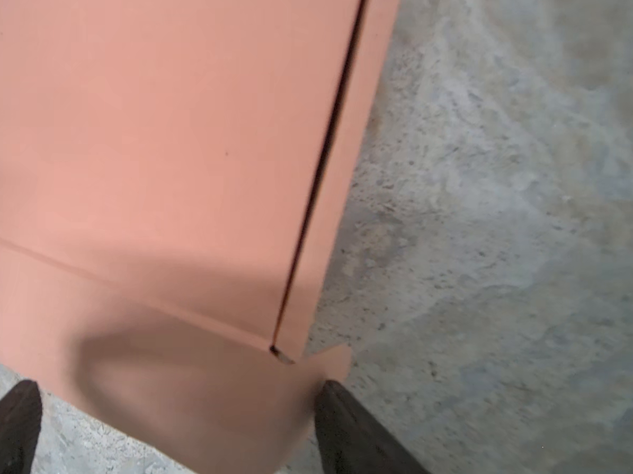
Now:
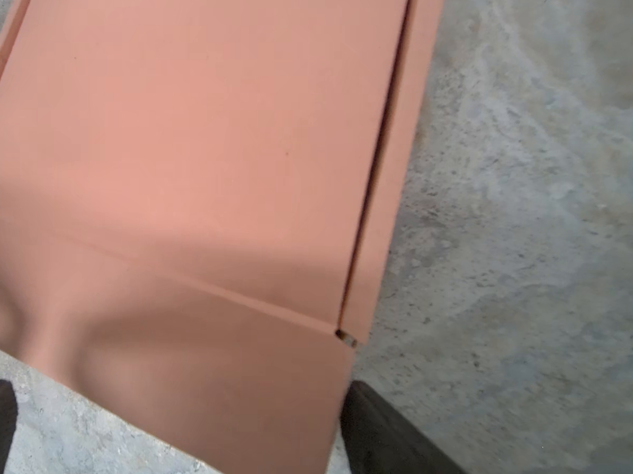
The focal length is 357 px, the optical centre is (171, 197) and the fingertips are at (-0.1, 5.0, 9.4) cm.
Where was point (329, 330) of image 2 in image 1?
[264, 346]
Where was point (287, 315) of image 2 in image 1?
[224, 330]
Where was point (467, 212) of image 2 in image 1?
[425, 206]
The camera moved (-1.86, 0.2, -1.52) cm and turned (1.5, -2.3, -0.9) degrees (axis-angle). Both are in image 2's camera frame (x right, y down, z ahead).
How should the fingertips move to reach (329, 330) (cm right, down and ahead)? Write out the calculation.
Match in image 1: (264, 346)
Lens distortion: small
Corrected for the turn = (264, 346) rotated by (-1.5, 2.3, 0.9) degrees = (278, 360)
Shift in x = 278 − 329 = -51 px
Pixels from centre = 278 − 171 = 107 px
Depth = (focal length × move right − pixels from centre × move ahead) ÷ shift = (357 × (-1.86) − 107 × (-1.52)) ÷ (-51) = (-664.02 − (-162.64)) ÷ (-51) = -501.38 ÷ (-51) = 9.8 cm
Right of the camera ≈ 4.4 cm
Down from the camera ≈ 3.4 cm
Offset = (right, down, depth) − fingertips = (4.4, 3.4, 9.8) − (-0.1, 5.0, 9.4) = (4.5, -1.6, 0.4) cm
Between the fingers? maybe
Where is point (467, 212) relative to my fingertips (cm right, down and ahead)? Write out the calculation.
Match in image 1: (425, 206)
Lens distortion: small
Corrected for the turn = (425, 206) rotated by (-1.5, 2.3, 0.9) degrees = (447, 220)
Shift in x = 447 − 467 = -20 px
Pixels from centre = 447 − 171 = 276 px
Depth = (focal length × move right − pixels from centre × move ahead) ÷ shift = (357 × (-1.86) − 276 × (-1.52)) ÷ (-20) = (-664.02 − (-419.52)) ÷ (-20) = -244.5 ÷ (-20) = 12.2 cm
Right of the camera = (x − centre x) × depth ÷ focal length = (467 − 171) × 12.2 ÷ 357 = 10.1 cm
Down from the camera = (y − centre y) × depth ÷ focal length = (212 − 197) × 12.2 ÷ 357 = 0.5 cm
Offset = (right, down, depth) − fingertips = (10.1, 0.5, 12.2) − (-0.1, 5.0, 9.4) = (10.2, -4.5, 2.8) cm
Between the fingers? no
